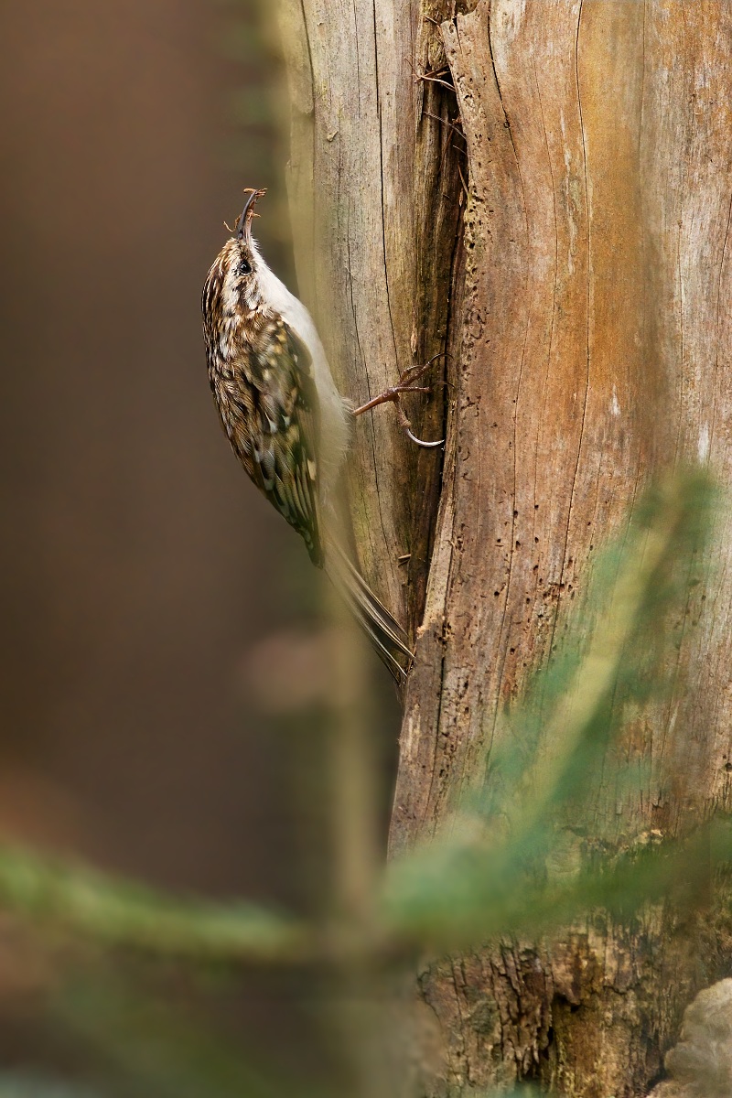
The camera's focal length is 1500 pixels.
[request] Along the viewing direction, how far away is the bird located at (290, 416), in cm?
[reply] 36.2cm from the camera.
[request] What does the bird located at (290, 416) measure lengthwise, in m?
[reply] 0.125m or so.
